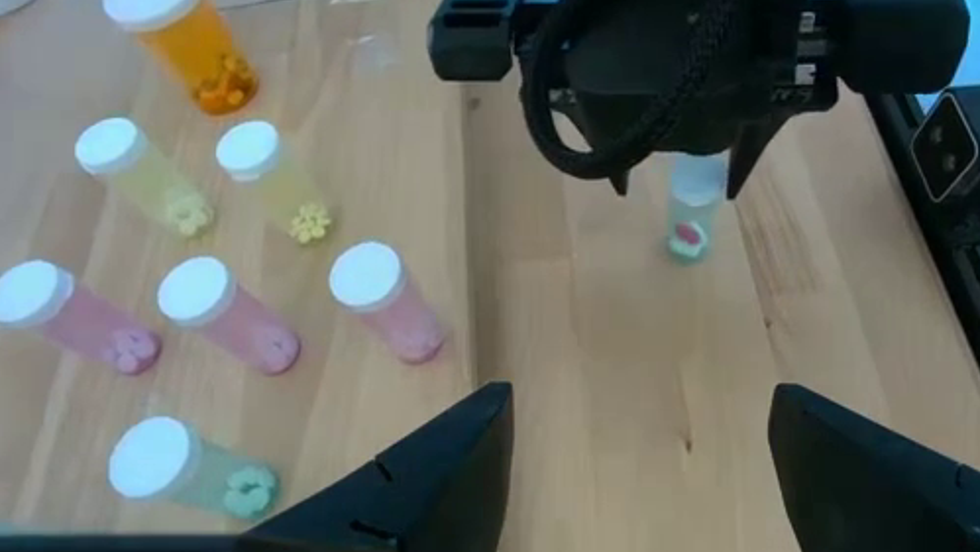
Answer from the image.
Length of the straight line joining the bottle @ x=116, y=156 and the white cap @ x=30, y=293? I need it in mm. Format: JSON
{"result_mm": 68}

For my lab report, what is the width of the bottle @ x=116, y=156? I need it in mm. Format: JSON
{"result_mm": 25}

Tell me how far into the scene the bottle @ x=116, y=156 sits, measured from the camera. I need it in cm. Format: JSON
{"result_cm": 27.0}

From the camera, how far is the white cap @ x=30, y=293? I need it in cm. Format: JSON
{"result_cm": 24.1}

